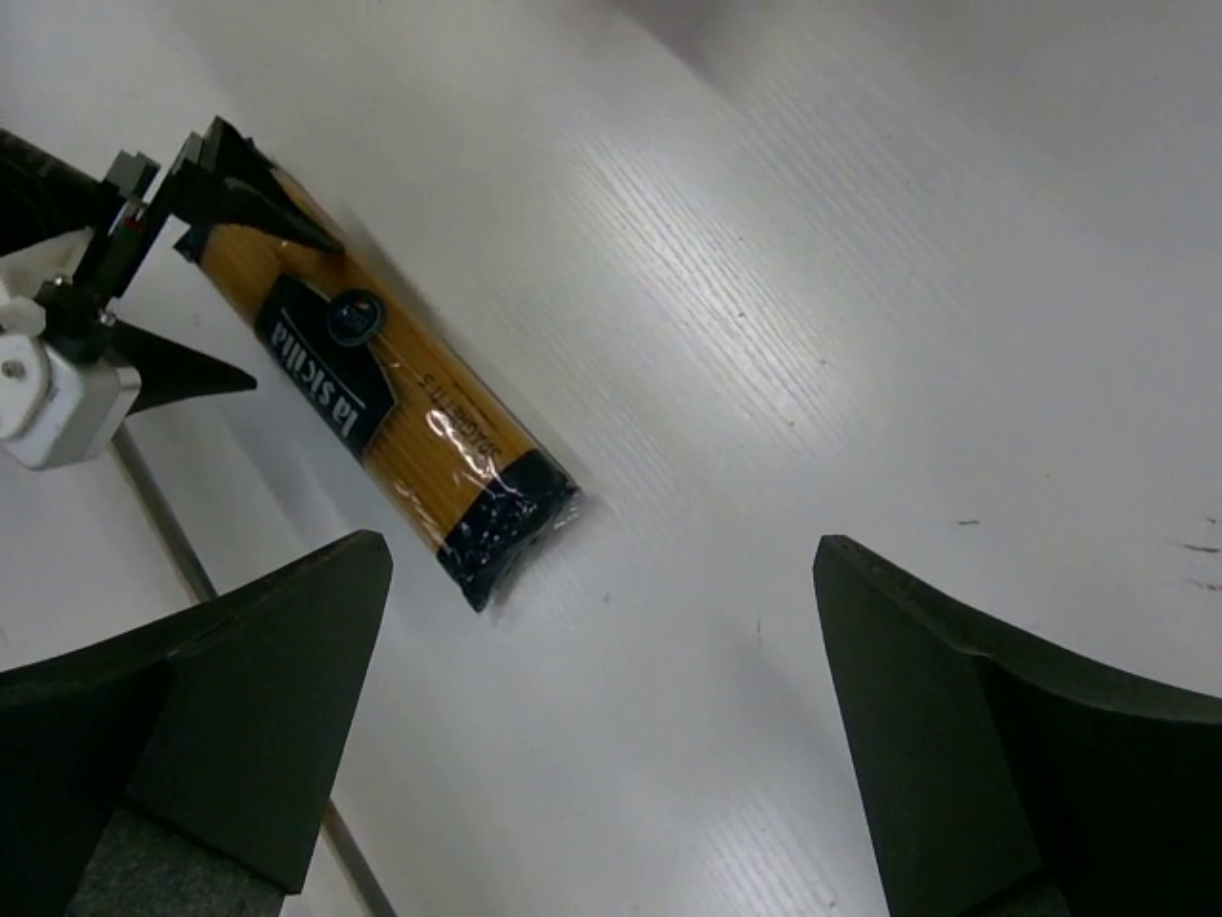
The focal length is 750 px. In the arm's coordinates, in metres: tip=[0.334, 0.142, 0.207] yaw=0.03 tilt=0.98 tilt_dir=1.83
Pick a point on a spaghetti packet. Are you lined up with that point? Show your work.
Spaghetti packet: at (411, 430)
Where the gripper would land if lowered vertically: (754, 528)
Error right in the image ≈ -0.160 m
Error up in the image ≈ 0.045 m
Image right, in the arm's axes = (cos(yaw), sin(yaw)) = (cos(0.03), sin(0.03)) = (1.000, 0.030)
Image up, in the arm's axes = (-sin(yaw), cos(yaw)) = (-0.030, 1.000)
Move = error right × image right + error up × image up = -0.160 × (1.000, 0.030) + 0.045 × (-0.030, 1.000) = (-0.161, 0.040) m
Target = tip + move = (0.334, 0.142) + (-0.161, 0.040) = (0.173, 0.182) m
Length of the move = √((-0.161)² + 0.040²) = 0.166 m
Lined up (within 0.02 m)? 0.166 ≥ 0.02, so no
